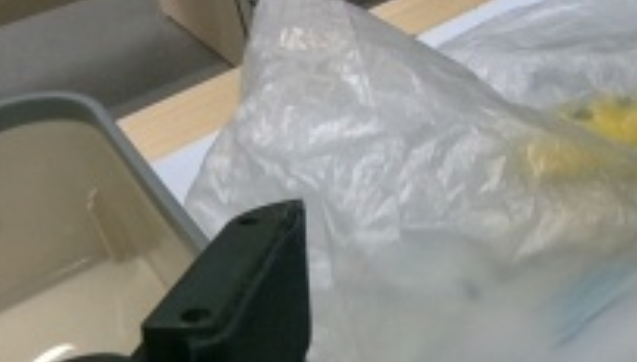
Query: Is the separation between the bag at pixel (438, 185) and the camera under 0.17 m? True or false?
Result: False
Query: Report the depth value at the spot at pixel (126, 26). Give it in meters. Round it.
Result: It's about 2.25 m away.
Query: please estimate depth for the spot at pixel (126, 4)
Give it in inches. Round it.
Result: Somewhere near 94 in.
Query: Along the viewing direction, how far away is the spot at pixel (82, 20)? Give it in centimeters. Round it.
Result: It's roughly 233 cm from the lens.
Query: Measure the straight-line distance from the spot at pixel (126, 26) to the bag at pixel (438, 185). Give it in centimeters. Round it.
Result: I'd say 216 cm.
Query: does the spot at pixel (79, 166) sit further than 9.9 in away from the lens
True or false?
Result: True
